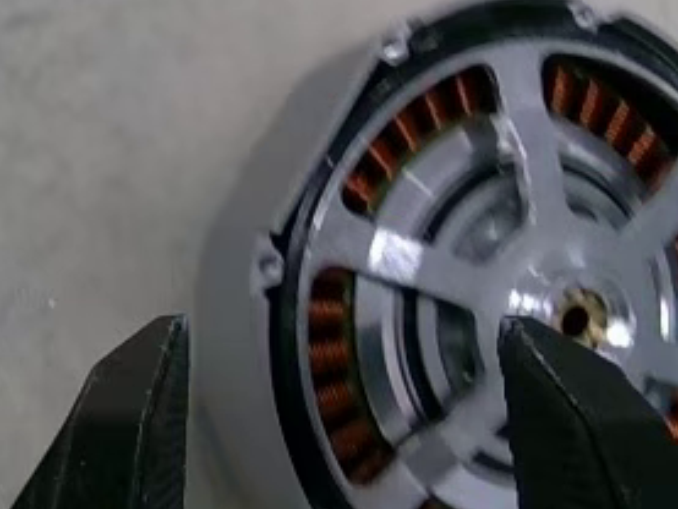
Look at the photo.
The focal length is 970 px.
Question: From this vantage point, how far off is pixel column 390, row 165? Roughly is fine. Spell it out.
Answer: twelve centimetres

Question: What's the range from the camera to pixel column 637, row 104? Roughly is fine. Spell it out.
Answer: thirteen centimetres

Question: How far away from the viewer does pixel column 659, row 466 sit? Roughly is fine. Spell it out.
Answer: eight centimetres

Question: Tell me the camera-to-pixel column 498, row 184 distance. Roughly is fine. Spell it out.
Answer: thirteen centimetres

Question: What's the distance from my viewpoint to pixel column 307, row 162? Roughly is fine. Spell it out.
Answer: twelve centimetres

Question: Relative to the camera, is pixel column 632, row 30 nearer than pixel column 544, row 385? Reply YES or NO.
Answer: NO

